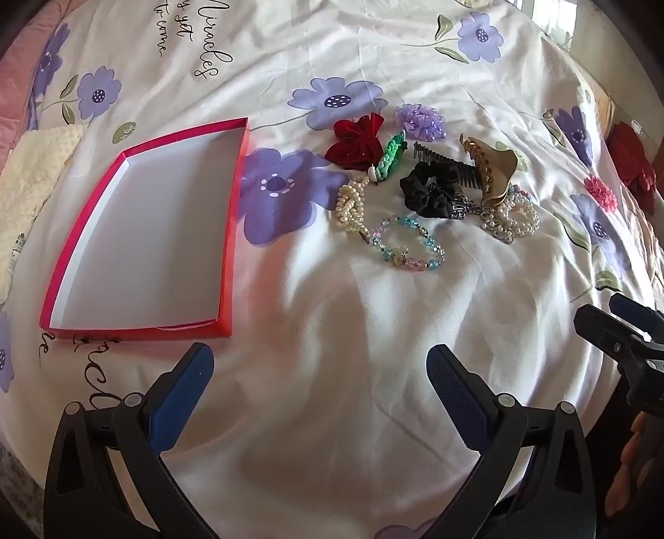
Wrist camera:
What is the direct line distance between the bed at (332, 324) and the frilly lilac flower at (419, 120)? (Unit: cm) Roughly 30.5 cm.
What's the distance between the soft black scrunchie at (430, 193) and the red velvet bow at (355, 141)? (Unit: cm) ~12.5 cm
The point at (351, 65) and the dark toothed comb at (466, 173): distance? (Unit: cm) It's about 32.7 cm.
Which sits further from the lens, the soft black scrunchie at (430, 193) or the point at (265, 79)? It would be the point at (265, 79).
